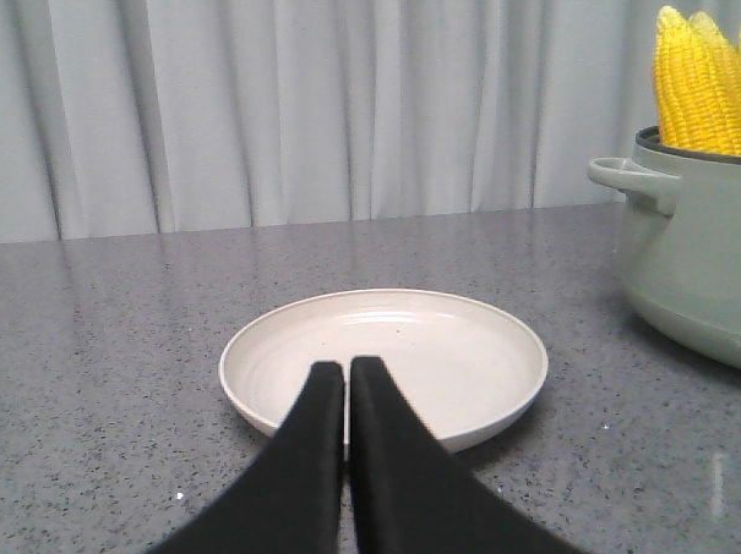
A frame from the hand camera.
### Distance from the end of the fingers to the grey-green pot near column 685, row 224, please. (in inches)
12.7

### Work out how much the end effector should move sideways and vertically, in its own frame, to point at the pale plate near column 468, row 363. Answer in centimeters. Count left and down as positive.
[-8.4, 14.4]

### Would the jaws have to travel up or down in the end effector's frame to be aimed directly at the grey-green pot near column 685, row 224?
down

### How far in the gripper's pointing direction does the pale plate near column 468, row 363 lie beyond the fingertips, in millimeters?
236

